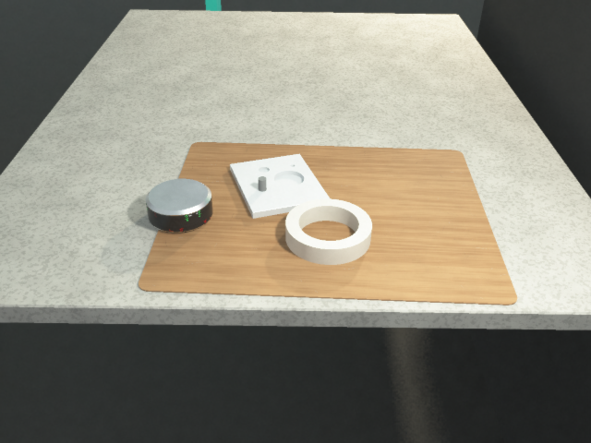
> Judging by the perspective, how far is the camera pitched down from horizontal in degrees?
Approx. 36°
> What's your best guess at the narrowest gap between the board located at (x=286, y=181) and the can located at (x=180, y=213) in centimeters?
Approx. 5 centimeters
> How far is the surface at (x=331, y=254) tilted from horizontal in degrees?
Approx. 89°
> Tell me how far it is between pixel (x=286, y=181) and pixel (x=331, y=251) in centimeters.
Approx. 19 centimeters
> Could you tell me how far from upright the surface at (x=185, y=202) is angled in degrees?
Approx. 90°
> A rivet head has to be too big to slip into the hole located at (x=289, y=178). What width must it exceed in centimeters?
Approx. 4 centimeters
